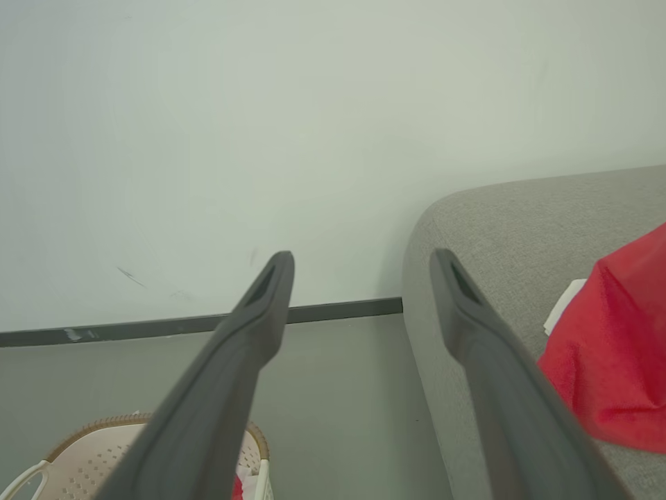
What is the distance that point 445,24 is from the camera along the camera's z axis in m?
0.444

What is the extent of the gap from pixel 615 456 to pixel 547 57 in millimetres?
502

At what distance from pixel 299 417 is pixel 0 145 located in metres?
0.656

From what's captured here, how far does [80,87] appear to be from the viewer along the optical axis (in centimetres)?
49.1

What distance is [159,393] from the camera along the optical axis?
648mm

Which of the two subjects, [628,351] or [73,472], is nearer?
[628,351]

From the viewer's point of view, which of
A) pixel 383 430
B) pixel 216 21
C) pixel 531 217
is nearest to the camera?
pixel 531 217

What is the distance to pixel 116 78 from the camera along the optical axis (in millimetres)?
484

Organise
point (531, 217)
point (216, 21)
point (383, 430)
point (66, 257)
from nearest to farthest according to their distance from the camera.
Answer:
point (531, 217), point (216, 21), point (383, 430), point (66, 257)

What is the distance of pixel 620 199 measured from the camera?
0.371 meters

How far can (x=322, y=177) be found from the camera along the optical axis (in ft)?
1.869

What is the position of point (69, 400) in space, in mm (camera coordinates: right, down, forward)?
(-501, 287, 651)

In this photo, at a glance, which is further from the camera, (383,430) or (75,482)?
(383,430)

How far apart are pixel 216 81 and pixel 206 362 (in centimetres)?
51.4

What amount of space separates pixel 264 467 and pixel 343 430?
0.705 feet

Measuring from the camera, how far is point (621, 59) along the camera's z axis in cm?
45.9

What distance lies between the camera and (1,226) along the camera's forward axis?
620 millimetres

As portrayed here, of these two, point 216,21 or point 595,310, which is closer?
point 595,310

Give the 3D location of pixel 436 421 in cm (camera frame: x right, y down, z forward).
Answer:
(12.2, 20.1, 39.4)

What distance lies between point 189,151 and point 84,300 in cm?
43.6

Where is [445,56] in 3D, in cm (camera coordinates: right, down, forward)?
(15.9, -27.1, 46.6)

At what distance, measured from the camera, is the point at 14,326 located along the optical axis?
76.7 centimetres

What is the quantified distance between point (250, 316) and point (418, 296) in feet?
1.310
